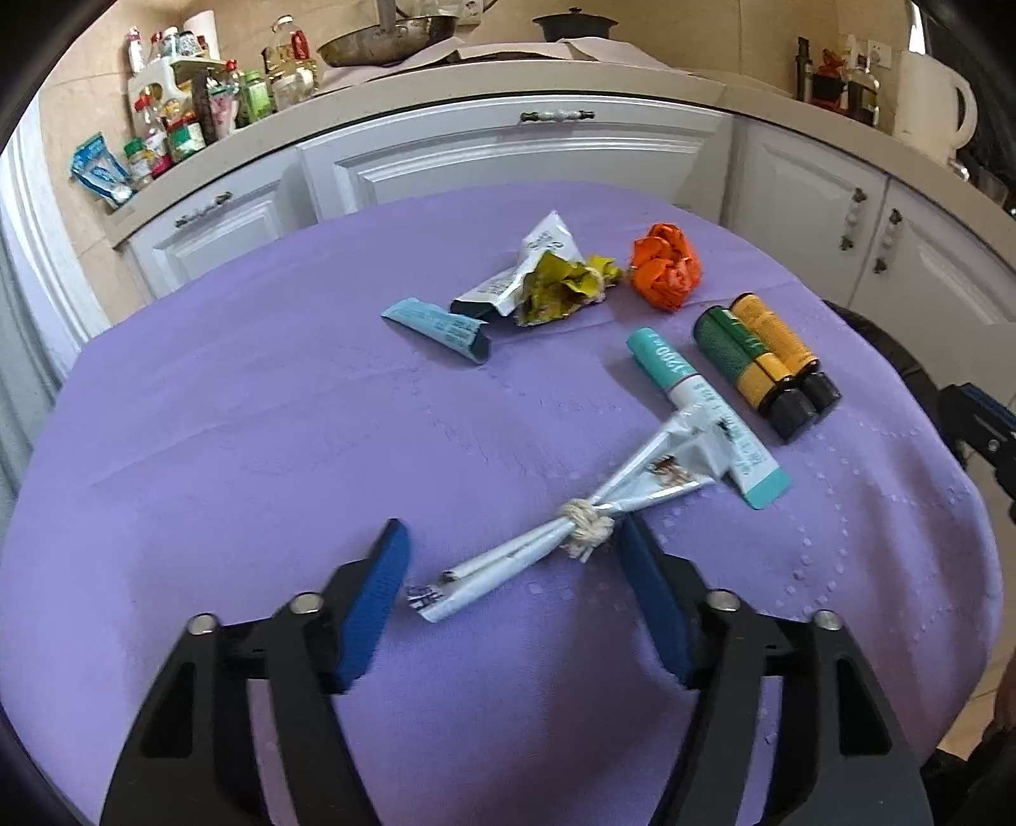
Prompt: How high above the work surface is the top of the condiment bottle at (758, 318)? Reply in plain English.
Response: It reaches 23 millimetres.

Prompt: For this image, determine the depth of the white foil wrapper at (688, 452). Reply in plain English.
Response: About 119 millimetres.

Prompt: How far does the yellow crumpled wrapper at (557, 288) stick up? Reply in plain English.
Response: It's 29 millimetres tall.

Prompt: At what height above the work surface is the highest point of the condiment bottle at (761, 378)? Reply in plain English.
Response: It reaches 20 millimetres.

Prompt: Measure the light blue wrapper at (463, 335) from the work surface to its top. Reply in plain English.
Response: I'd say 17 millimetres.

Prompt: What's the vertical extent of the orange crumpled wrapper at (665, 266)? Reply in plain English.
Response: I'd say 36 millimetres.

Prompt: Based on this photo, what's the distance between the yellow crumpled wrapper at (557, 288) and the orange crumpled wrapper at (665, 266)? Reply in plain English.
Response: I get 60 millimetres.

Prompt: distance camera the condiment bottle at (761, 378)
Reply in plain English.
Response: It's 136 millimetres away.

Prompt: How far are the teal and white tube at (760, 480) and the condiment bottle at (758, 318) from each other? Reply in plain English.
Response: Roughly 82 millimetres.

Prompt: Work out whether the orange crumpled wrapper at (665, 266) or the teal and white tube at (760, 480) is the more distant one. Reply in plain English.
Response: I'd go with the orange crumpled wrapper.

